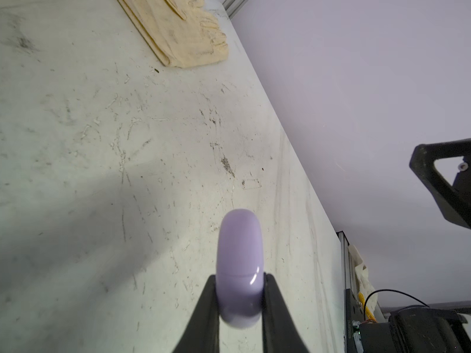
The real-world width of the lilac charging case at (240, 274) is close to 1.9 centimetres.
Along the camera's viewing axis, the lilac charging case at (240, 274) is 7.6 centimetres out.
